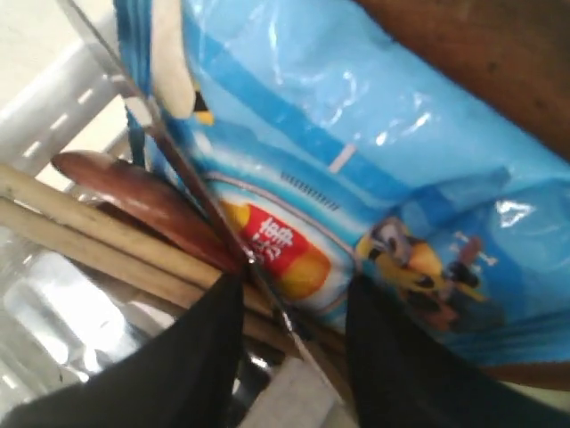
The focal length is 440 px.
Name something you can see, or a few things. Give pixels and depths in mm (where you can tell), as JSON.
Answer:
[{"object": "blue packet", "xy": [355, 134], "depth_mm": 77}, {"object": "brown plate", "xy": [481, 53]}, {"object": "shiny steel cup", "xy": [54, 321], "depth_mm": 126}, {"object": "thin steel knife", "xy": [192, 191]}, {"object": "dark red spoon", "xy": [147, 200], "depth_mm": 120}]

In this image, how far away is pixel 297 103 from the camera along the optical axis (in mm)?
79

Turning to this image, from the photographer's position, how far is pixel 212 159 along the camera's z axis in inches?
3.97

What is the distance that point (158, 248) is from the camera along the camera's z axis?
115 millimetres

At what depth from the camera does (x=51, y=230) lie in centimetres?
10.5

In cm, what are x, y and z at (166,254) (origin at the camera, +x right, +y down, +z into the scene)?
(-3.1, 1.5, 11.5)

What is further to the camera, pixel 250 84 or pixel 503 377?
pixel 503 377

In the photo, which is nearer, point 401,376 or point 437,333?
point 401,376

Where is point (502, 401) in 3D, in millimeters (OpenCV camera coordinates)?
(31, 29, 63)

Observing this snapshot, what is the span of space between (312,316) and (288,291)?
0.036 feet

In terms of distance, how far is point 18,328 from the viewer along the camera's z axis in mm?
127

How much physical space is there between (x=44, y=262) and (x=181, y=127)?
6.3 centimetres

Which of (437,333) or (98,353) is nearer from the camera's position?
(437,333)

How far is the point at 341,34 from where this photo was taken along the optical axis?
0.073 metres

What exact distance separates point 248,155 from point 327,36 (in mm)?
31

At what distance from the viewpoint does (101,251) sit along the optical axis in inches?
4.32

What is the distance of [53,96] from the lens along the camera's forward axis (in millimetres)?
112
